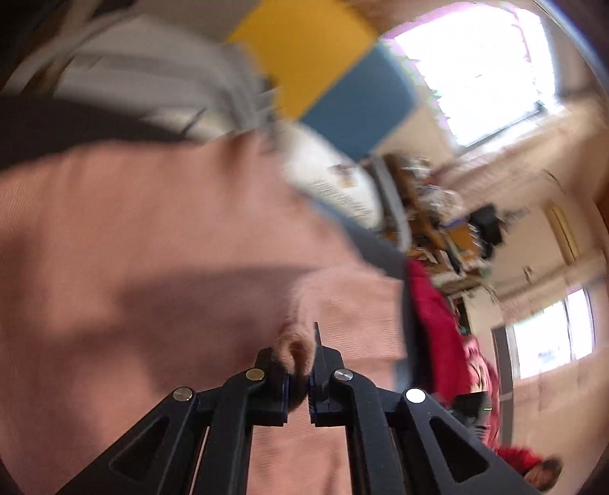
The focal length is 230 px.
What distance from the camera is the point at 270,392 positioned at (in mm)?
76

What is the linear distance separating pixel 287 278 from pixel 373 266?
0.267m

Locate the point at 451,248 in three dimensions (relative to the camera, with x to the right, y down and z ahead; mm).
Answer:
(1214, -113, 1587)

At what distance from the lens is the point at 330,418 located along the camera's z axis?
70mm

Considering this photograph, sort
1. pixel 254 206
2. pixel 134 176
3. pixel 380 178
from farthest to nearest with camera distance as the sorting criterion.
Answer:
pixel 380 178 → pixel 254 206 → pixel 134 176

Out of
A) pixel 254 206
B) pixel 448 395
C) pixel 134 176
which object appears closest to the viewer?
pixel 134 176

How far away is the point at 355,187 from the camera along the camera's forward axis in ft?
2.482

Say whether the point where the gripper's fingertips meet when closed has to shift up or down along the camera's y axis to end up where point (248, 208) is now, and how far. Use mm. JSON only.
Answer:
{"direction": "up", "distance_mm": 97}

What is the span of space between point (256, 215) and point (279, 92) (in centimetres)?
62.0

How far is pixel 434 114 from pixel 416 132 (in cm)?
18.6

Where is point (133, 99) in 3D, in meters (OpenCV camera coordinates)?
(-0.330, -0.322, 0.286)

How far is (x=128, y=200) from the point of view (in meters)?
0.154

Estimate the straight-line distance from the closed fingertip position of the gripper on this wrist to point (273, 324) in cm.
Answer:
9.5

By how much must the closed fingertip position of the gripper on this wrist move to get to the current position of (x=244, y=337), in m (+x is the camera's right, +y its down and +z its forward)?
(-0.049, 0.031, 0.064)

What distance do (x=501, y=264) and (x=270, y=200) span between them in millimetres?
3165

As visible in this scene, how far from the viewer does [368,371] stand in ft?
0.969

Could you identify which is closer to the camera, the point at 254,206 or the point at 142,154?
the point at 142,154

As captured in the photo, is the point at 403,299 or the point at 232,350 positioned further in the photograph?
the point at 403,299

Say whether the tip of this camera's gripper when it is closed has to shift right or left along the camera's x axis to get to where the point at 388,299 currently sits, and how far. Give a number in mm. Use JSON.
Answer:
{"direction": "right", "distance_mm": 154}

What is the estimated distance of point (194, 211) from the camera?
203mm

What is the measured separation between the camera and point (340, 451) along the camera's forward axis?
0.209 m

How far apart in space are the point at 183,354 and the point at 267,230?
6.41 inches

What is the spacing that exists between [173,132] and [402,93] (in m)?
0.895

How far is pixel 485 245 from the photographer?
1993 millimetres

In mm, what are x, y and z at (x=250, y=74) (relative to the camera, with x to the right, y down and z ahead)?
(-134, -512, 470)

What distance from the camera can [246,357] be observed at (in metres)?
0.187

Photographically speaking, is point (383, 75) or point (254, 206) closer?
point (254, 206)
